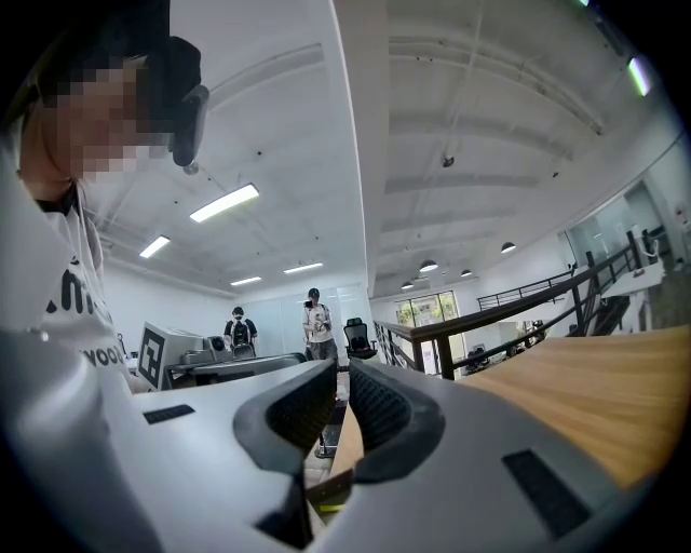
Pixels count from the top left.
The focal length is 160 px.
1. Judge whether the point at x=351, y=189 lies more than 1 meter away from the camera.
yes
2. Please tell me whether the point at x=207, y=225 or the point at x=296, y=167 is farther from the camera.
My answer is the point at x=207, y=225.
3. Of the point at x=416, y=299 and the point at x=439, y=335, which sits deeper in the scene?
My answer is the point at x=416, y=299.
4. How far back from the lens is the point at x=441, y=174? Round it.
About 2.8 meters from the camera.
5. how far away is the point at x=296, y=167 from the point at x=339, y=142
Round it.
~0.8 meters
6. the depth at the point at x=339, y=142? Round it.
Maybe 2.0 meters.
7. How far apart are the point at x=416, y=299 and the point at x=439, y=335 in real space, point to point? Round it.
roughly 7.2 meters
